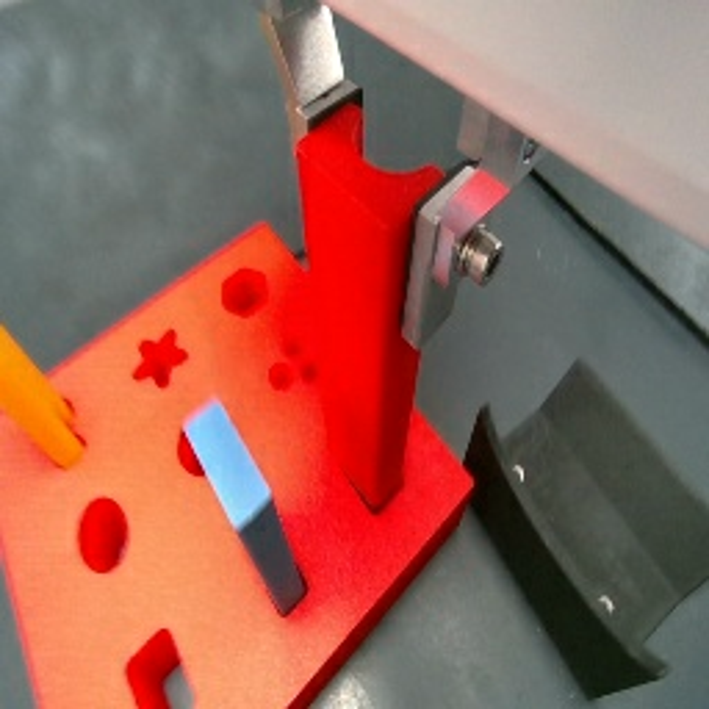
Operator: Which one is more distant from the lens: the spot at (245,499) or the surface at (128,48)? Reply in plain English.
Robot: Comparing the spot at (245,499) with the surface at (128,48), the object at greater depth is the surface at (128,48).
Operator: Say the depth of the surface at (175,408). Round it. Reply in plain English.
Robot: The camera depth at the surface at (175,408) is 0.28 meters.
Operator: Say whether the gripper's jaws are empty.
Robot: No
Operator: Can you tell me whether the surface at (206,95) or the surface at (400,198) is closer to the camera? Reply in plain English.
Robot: For the surface at (206,95) versus the surface at (400,198), closer to the camera is the surface at (400,198).
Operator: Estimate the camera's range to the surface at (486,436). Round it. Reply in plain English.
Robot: Seen from the camera, the surface at (486,436) lies at a depth of 0.25 meters.
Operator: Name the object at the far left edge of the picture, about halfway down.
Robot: An orange peg
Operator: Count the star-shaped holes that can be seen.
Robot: One
